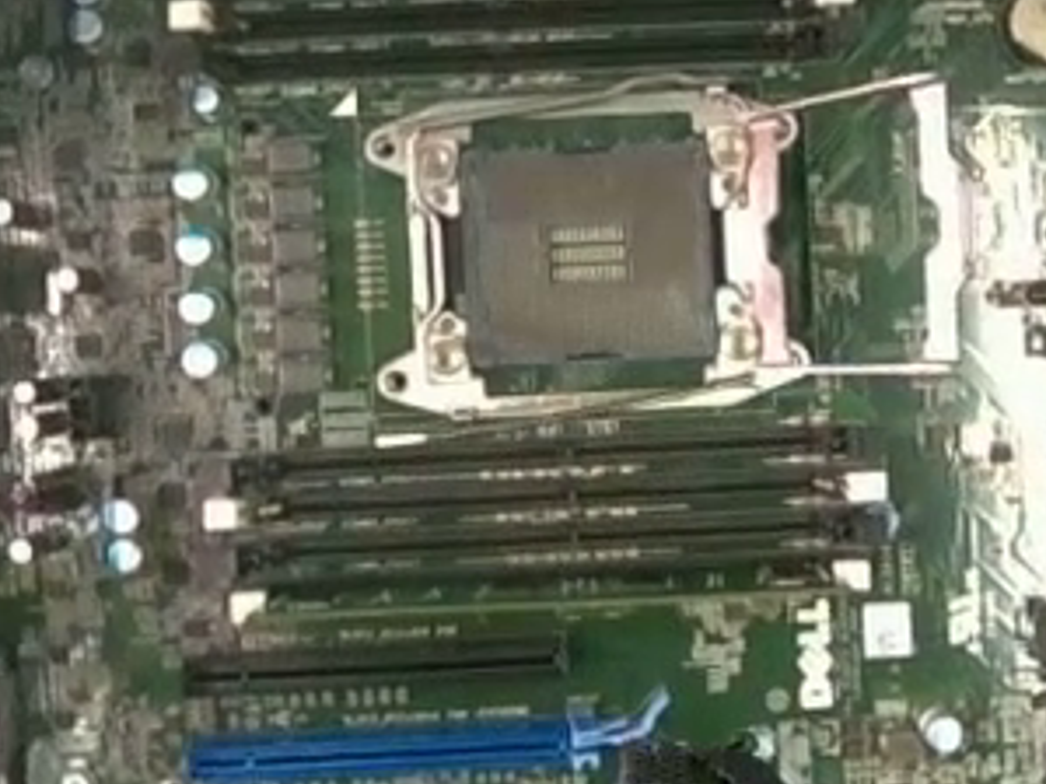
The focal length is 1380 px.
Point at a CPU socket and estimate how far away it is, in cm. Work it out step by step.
Location: (592, 260)
Edge pixels: (412, 261), (768, 244)
Size in the image = √((768 − 412)² + (261 − 244)²) = 356 px
True size ≈ 8.5 cm
Distance = focal length × true size / size in the image = 1380 × 8.5 / 356 = 32.9 cm
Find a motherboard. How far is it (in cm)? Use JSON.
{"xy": [554, 323], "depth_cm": 32.9}
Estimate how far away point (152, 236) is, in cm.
32.6
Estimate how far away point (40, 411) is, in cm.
32.3
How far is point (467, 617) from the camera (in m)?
0.327
